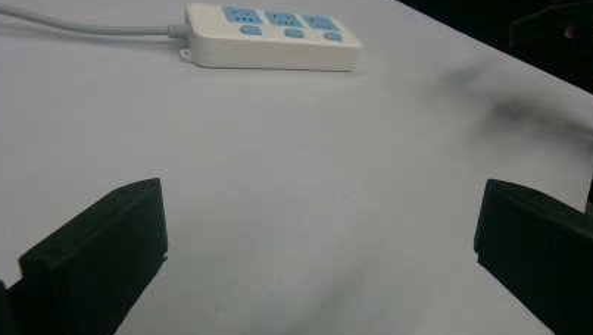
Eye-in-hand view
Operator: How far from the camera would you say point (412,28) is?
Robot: 485 mm
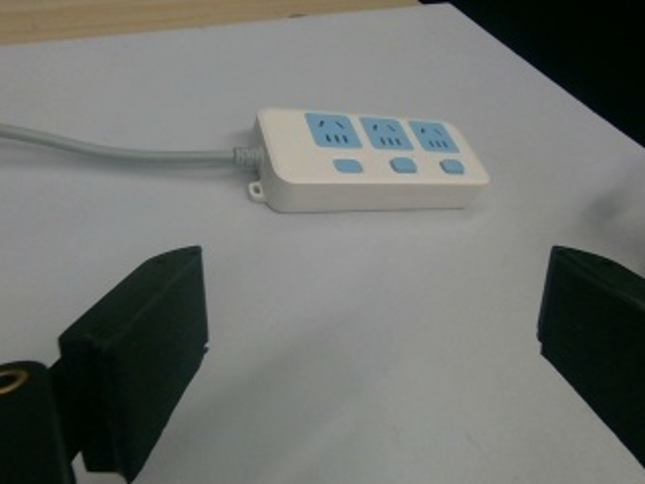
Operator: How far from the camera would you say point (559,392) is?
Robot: 258 mm
